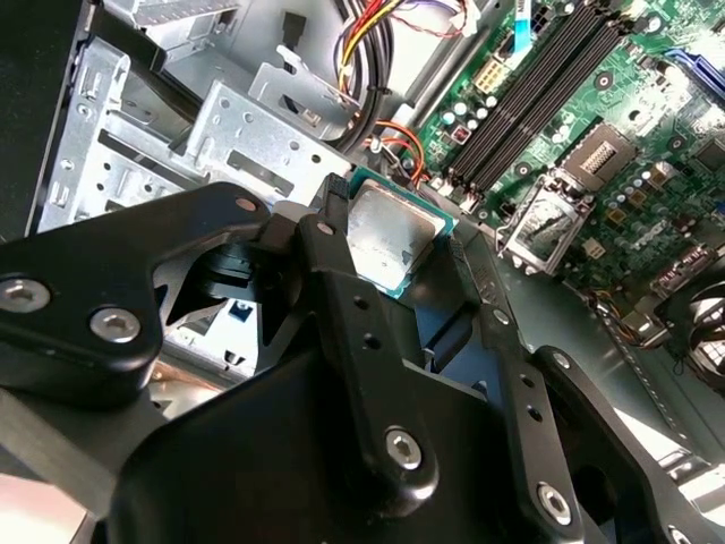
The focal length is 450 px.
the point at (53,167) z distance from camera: 7 inches
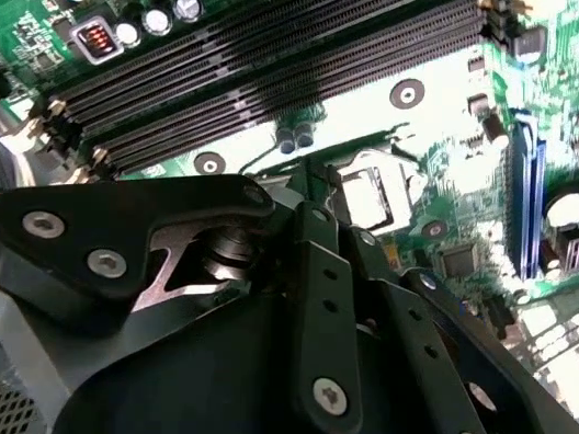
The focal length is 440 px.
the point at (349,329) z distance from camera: 3 inches
